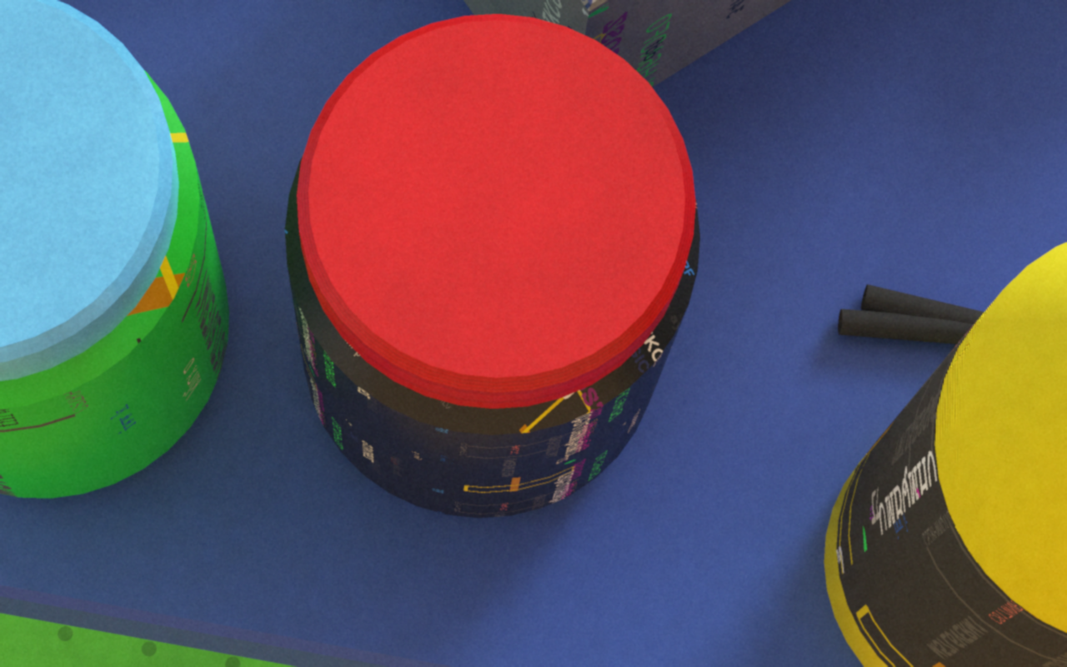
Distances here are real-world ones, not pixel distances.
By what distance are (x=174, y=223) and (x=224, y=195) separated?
0.093 metres

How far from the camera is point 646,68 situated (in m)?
0.494

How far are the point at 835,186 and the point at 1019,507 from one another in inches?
6.32

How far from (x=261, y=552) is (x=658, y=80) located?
129 mm

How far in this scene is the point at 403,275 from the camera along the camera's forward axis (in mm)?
393

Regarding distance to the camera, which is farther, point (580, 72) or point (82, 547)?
point (82, 547)

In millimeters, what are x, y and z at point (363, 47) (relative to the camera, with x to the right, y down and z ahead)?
(-36, -61, 509)

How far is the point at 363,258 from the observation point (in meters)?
0.394

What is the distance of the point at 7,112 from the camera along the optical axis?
1.303 ft

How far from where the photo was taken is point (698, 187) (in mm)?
504

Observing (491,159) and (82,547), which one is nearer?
(491,159)

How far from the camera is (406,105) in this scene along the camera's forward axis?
0.401 metres

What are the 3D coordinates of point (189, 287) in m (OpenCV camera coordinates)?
(-0.060, -0.008, 0.420)

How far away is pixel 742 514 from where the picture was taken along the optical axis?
0.486 meters

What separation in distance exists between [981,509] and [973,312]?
13.7 centimetres

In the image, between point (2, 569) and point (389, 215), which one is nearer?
point (389, 215)

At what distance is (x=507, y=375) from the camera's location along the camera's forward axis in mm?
390
